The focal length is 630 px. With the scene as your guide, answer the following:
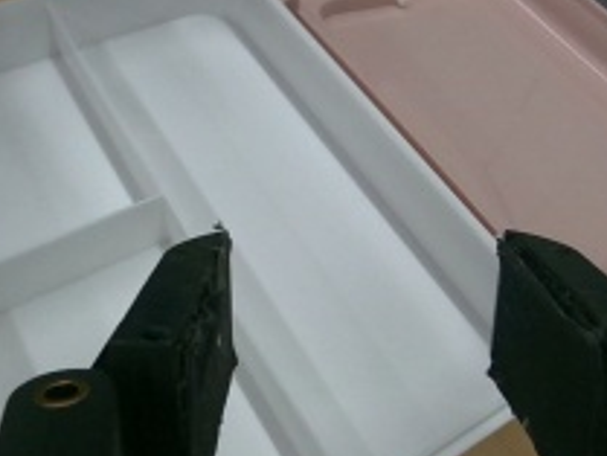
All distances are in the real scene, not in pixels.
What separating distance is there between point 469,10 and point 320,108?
0.132 meters

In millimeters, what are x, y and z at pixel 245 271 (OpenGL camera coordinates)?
(-20, -15, -214)

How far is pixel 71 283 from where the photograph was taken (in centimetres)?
20.5

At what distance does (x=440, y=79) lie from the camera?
29.3cm

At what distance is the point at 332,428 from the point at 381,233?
0.071 metres

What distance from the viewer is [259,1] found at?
0.254m

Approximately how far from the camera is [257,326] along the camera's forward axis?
204mm

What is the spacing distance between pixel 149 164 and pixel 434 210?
101 mm

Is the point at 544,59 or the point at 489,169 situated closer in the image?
the point at 489,169

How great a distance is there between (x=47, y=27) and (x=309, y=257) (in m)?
0.138

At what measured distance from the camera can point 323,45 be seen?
0.920 ft

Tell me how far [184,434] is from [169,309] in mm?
15

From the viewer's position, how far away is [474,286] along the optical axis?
202mm

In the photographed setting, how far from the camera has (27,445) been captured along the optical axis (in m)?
0.060

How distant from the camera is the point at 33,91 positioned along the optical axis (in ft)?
0.817

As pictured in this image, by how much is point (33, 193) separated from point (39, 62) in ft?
0.211

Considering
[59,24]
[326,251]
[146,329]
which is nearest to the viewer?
[146,329]

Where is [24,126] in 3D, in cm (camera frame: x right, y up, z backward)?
(-10.5, 3.8, -24.0)

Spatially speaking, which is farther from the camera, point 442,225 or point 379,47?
point 379,47

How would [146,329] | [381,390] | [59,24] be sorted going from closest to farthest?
[146,329]
[381,390]
[59,24]

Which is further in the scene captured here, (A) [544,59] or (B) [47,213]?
(A) [544,59]

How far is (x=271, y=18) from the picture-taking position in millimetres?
251

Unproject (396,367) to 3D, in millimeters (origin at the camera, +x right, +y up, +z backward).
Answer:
(29, -44, -197)
